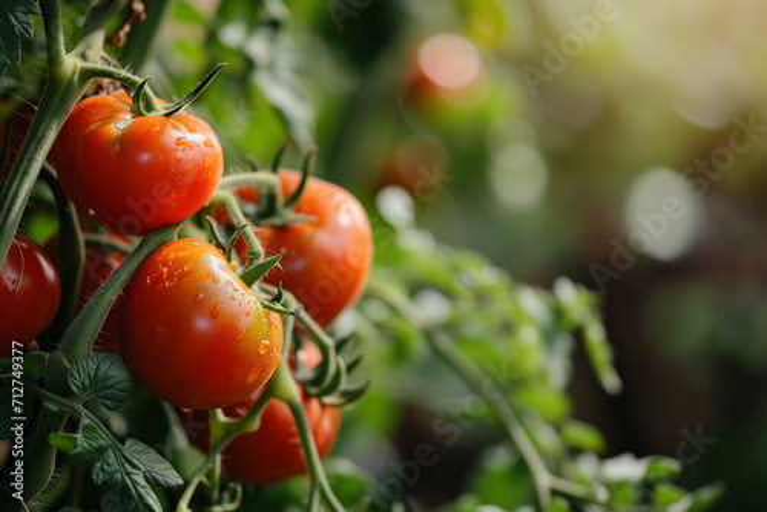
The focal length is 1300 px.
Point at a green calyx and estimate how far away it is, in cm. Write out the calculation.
Position in the image: (171, 109)
Edges: (132, 109), (226, 65)
Apparent size = sqrt((226 - 132)^2 + (109 - 65)^2) = 104 px
Real size ≈ 4.2 cm
Distance = focal length * real size / apparent size = 1300 * 4.2 / 104 = 52.5 cm
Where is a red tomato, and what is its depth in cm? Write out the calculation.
Position in the image: (197, 328)
Edges: (144, 261), (249, 394)
Apparent size = sqrt((249 - 144)^2 + (394 - 261)^2) = 169 px
Real size ≈ 6.9 cm
Distance = focal length * real size / apparent size = 1300 * 6.9 / 169 = 53.1 cm
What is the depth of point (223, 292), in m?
0.523
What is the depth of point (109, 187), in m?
0.524
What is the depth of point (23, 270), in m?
0.536
